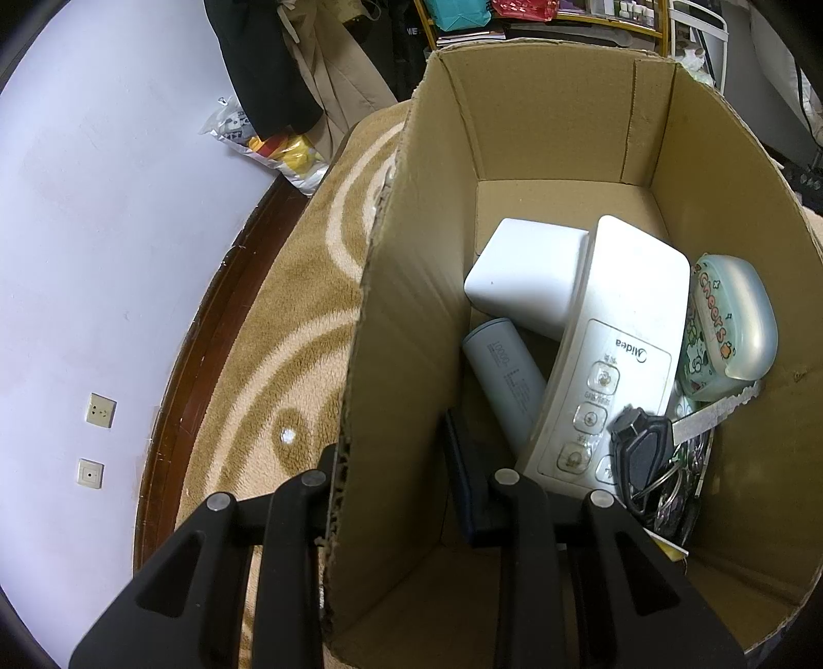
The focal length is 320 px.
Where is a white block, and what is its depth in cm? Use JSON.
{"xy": [525, 273], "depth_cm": 13.6}
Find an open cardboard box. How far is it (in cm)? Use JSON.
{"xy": [556, 119], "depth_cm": 14.2}
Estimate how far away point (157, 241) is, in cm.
65.4
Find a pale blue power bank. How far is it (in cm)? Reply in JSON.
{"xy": [502, 381], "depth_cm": 12.8}
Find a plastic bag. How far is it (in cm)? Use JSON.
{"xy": [273, 150], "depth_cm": 75.1}
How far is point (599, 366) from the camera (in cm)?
9.1
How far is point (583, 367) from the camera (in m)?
0.09
